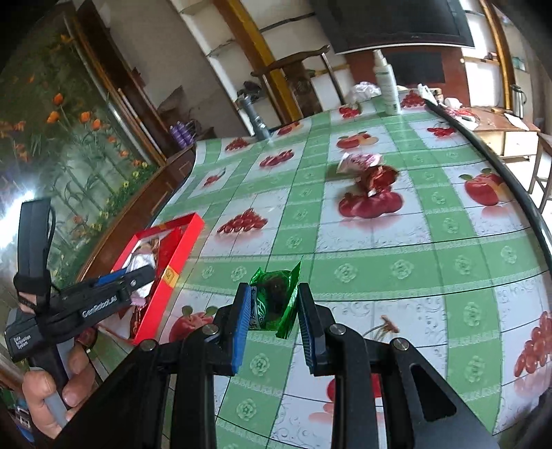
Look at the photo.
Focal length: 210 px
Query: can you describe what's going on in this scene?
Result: a robot gripper is reaching over a long table with a checked, fruit-patterned tablecloth. there are a few wrapped items and a box on the table, and a white bottle stands toward the far end. a hand is visible at the left edge, and there's a dark screen and a wooden chair in the background.
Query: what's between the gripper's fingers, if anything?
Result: a shiny green wrapper
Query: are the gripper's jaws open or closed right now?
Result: open, at least partly
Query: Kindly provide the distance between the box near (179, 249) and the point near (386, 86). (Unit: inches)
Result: about 22.4 inches
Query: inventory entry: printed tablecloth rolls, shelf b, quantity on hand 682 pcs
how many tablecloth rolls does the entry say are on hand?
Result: 682 pcs
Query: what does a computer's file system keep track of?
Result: where files are stored on a drive
